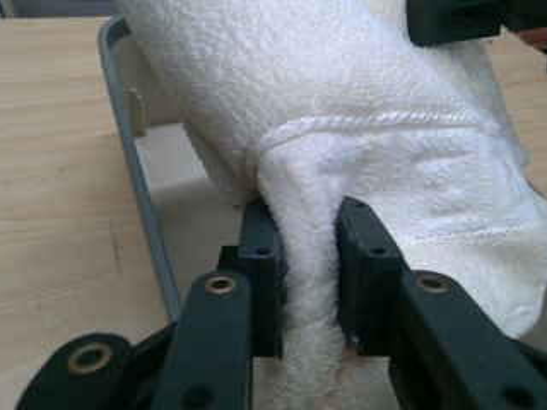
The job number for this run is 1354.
Q: i need the depth for point 373,257
A: 7.5 centimeters
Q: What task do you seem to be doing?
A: I seem to be handling a white towel over a bin, perhaps putting it in or taking it out.
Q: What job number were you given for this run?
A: The job number for this run is 1354.
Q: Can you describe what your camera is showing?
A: Black gripper jaws are pinching a white towel over a light bin with a grey rim on a wooden surface, with another black gripper part at the top right.
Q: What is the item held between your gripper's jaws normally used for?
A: Drying things
